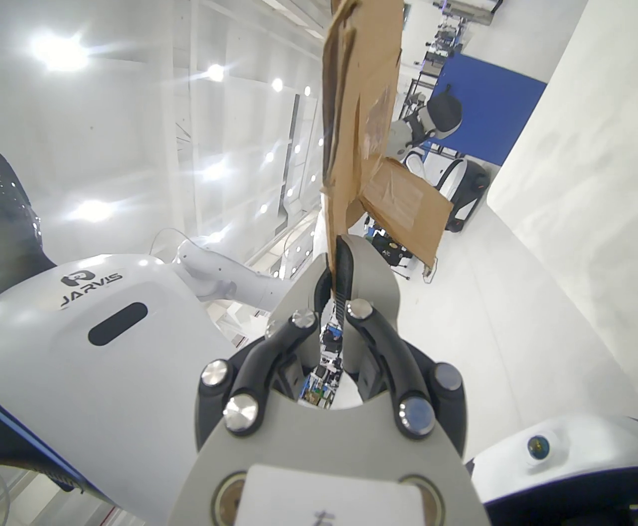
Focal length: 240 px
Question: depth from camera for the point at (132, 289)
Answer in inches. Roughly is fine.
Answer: 12

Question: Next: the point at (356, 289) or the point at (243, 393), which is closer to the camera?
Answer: point at (243, 393)

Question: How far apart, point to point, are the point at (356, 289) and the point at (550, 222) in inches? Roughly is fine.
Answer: 15

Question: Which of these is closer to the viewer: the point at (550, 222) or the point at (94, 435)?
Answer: point at (94, 435)

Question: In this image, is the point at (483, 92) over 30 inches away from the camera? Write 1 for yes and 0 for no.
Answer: 1

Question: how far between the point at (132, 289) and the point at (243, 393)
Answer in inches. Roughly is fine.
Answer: 13

